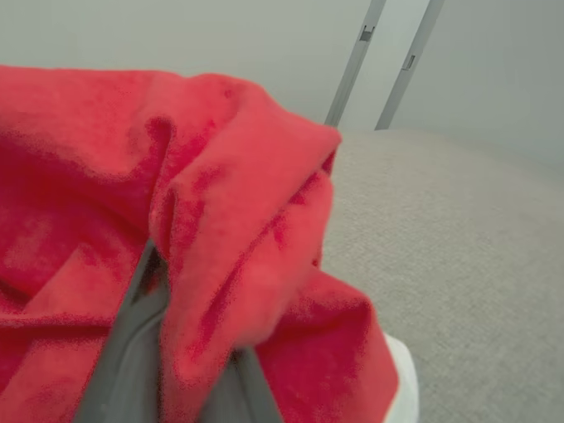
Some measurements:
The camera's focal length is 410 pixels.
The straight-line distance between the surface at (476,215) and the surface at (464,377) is 8.7 inches.
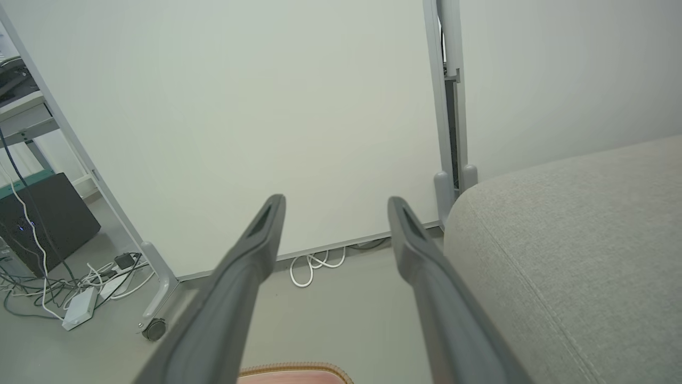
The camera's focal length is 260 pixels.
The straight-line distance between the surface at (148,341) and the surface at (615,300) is 42.3 inches.
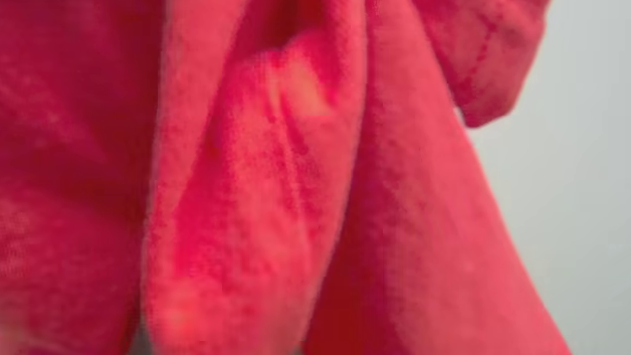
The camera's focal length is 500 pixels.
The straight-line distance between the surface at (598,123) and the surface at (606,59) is 2.4 inches.
